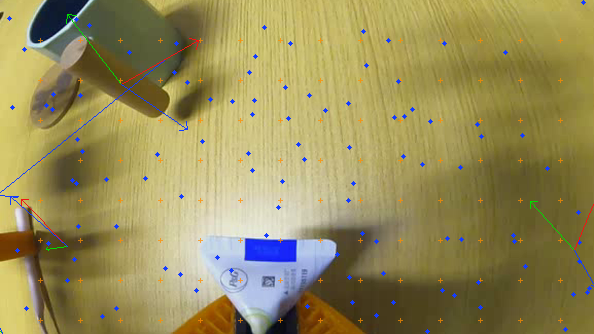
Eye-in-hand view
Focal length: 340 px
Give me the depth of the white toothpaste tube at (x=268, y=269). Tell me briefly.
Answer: 12.0 centimeters from the camera.
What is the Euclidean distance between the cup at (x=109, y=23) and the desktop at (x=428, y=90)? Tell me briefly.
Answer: Looks like 20.8 centimeters.
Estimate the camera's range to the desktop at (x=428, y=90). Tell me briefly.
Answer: Its depth is about 19.6 centimeters.
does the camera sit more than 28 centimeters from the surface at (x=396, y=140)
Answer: No
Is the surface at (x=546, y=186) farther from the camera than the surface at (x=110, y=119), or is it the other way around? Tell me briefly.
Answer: It would be the surface at (x=110, y=119).
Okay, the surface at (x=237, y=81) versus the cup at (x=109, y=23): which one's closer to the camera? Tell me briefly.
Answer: That's the cup at (x=109, y=23).
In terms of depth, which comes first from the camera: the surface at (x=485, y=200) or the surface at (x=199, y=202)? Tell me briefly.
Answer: The surface at (x=485, y=200) is closer.
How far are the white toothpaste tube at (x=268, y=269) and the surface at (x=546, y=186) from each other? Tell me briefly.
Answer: 17.9 centimeters or so.
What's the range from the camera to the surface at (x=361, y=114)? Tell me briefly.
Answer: It's 20.2 centimeters away.
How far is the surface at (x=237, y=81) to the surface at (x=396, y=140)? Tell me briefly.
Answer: About 11.9 centimeters, straight-line.
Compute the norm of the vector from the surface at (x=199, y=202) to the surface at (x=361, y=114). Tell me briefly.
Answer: Somewhere around 12.5 centimeters.
